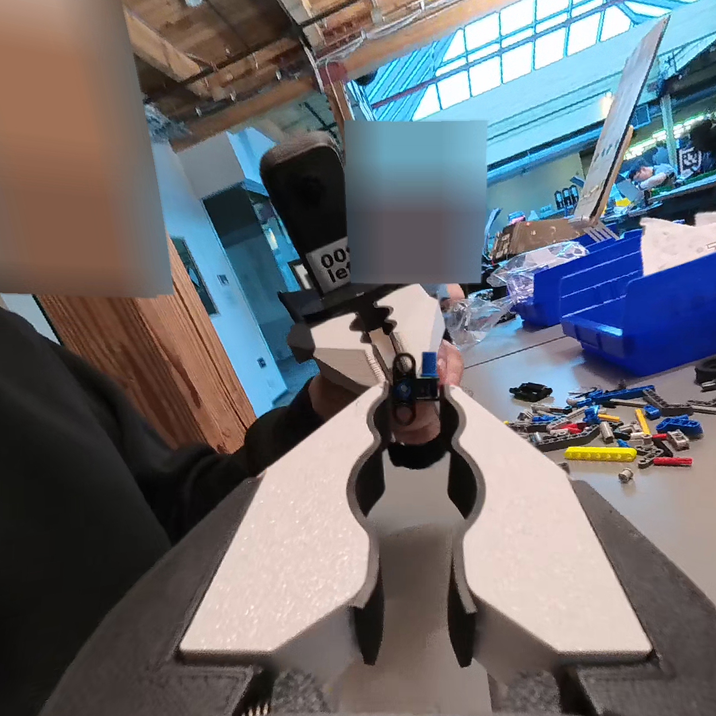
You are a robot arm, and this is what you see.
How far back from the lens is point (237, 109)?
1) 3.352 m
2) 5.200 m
2) 5.200 m

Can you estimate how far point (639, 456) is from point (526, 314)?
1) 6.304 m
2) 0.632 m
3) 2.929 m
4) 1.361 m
2) 0.632 m

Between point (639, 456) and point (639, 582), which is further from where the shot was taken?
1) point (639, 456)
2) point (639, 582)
1) point (639, 456)

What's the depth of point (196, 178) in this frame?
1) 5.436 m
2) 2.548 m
1) 5.436 m

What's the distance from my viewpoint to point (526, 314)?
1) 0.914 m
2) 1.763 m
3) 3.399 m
1) 0.914 m

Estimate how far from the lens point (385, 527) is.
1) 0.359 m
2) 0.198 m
1) 0.359 m

